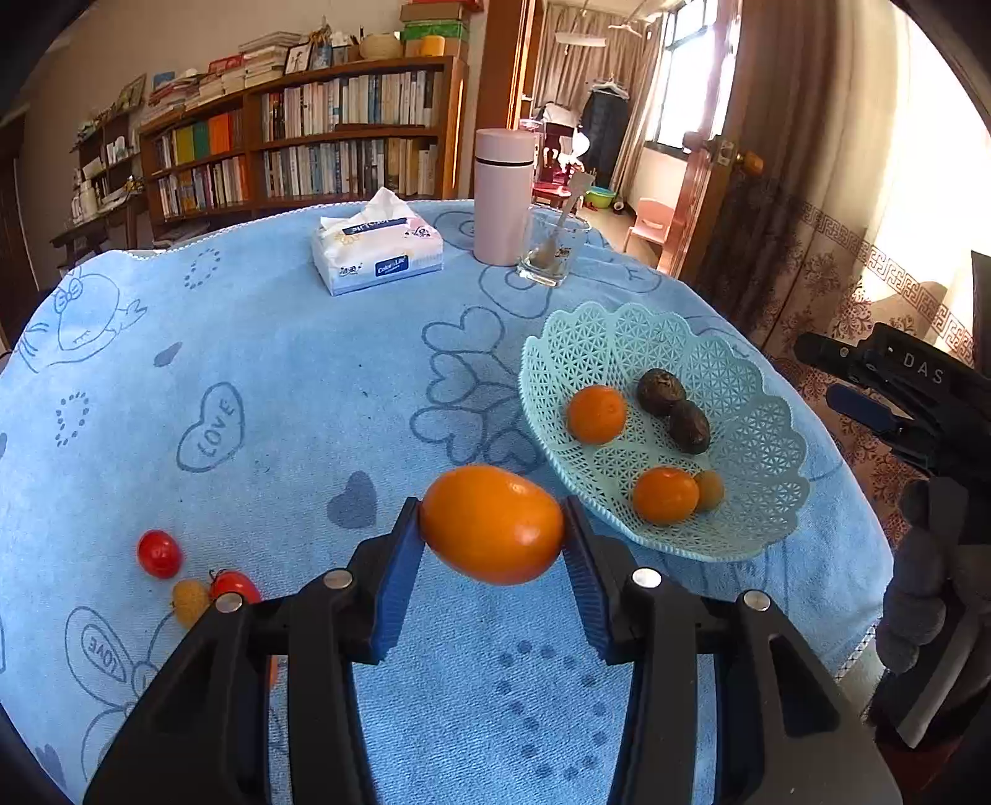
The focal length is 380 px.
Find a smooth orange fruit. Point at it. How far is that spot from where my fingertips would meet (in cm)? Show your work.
Where the fingertips would meet: at (491, 507), depth ≈ 13.1 cm
Smooth orange fruit: at (487, 521), depth ≈ 9.8 cm
Ahead = object depth - fingertip depth = 9.8 - 13.1 = -3.3 cm
Right of the fingertips ≈ -0.1 cm
Down from the fingertips ≈ -0.5 cm
Total distance = √(ahead² + right² + down²) = √((-3.3)² + (-0.1)² + (-0.5)²) = 3.3 cm
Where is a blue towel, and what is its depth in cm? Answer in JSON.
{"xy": [197, 392], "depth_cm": 23.6}
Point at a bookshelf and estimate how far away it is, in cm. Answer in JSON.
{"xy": [449, 113], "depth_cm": 93.6}
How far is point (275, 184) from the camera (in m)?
1.172
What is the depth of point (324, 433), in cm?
23.5
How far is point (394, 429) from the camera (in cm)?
24.5
